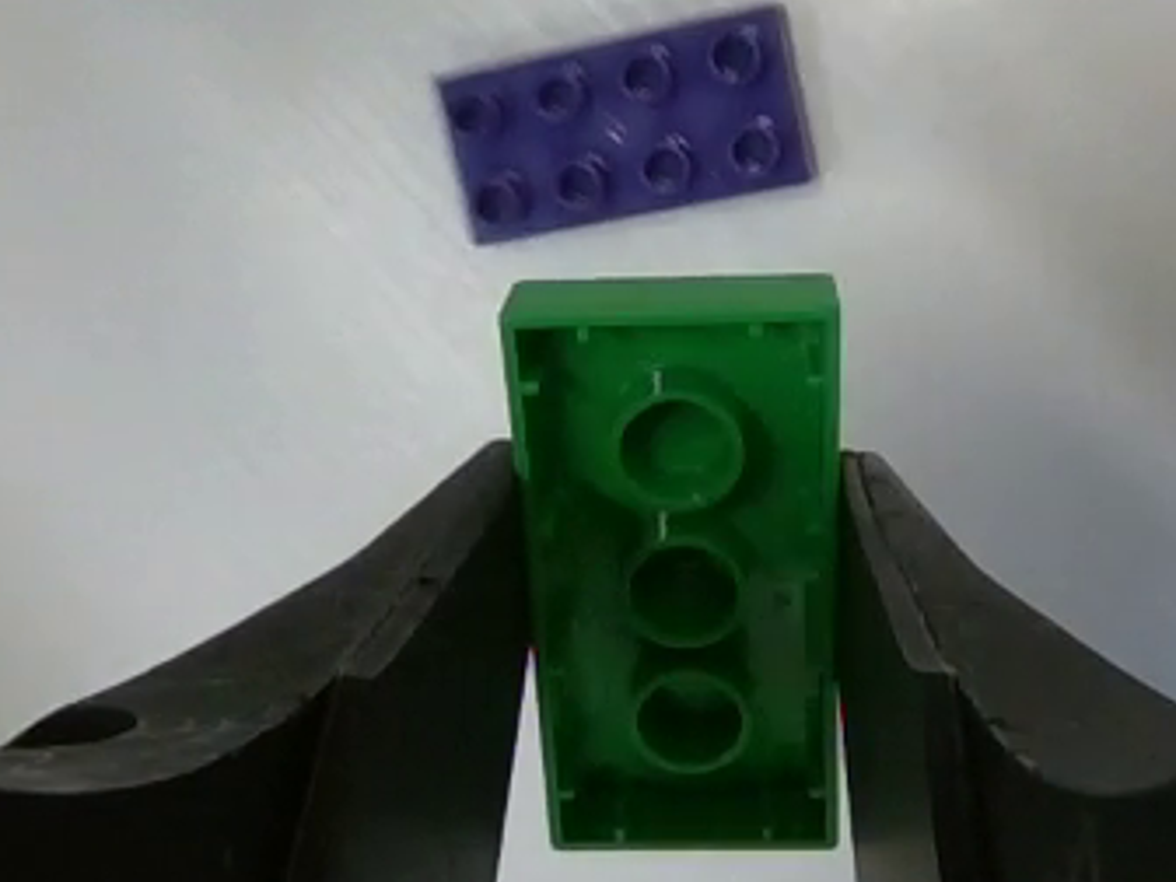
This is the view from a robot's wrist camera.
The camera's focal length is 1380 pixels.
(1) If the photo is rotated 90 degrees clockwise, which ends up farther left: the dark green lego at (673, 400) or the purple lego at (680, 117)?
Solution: The dark green lego
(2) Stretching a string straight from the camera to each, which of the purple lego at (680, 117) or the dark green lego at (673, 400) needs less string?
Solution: The dark green lego
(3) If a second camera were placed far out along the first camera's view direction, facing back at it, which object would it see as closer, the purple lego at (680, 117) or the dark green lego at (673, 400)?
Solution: The purple lego
